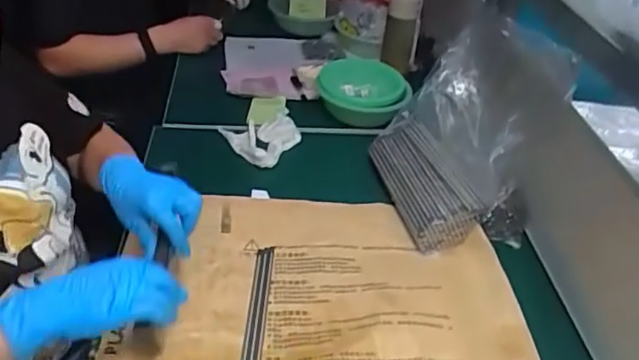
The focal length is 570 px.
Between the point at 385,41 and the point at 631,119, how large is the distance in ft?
1.685

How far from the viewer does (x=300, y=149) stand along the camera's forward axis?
1044mm

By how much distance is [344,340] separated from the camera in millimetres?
702

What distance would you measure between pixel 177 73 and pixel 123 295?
733 millimetres

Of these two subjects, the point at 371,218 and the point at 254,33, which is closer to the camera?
the point at 371,218

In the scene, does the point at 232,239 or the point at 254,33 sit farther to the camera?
the point at 254,33

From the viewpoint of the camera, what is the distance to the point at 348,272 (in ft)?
2.649

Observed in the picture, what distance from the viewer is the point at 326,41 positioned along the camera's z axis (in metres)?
1.397

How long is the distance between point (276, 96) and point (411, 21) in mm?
329

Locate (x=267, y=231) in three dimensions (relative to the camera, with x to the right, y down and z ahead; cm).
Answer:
(-7.6, 7.6, 85.3)

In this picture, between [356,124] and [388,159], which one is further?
[356,124]

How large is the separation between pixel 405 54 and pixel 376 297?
65.3cm

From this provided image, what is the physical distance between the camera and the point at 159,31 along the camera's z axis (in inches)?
51.73

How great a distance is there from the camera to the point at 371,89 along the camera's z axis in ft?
3.795

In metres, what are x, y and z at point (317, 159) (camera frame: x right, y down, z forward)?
(-0.003, -0.037, 1.023)

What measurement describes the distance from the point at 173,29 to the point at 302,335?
2.806ft

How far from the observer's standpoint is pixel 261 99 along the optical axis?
3.739ft

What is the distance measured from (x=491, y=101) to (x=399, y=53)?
39.0 centimetres

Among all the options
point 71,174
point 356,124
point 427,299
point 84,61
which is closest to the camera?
point 427,299

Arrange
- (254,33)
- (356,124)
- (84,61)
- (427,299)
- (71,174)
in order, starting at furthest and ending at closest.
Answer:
1. (254,33)
2. (84,61)
3. (356,124)
4. (71,174)
5. (427,299)

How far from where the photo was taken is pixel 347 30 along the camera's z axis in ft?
4.440

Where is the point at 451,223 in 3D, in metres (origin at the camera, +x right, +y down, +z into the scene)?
(0.192, 0.062, 0.826)

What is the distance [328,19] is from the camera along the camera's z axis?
141.1 centimetres
